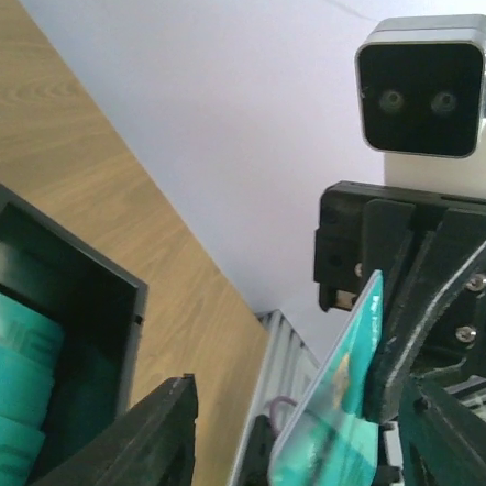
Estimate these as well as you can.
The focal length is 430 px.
Which way — left or right — should the gripper slide to avoid the black plastic bin seen at (x=13, y=249)?
right
Hey, if I nudge the gripper 8 cm forward, are the fingertips going to end up past the black plastic bin seen at (x=13, y=249)?
No.
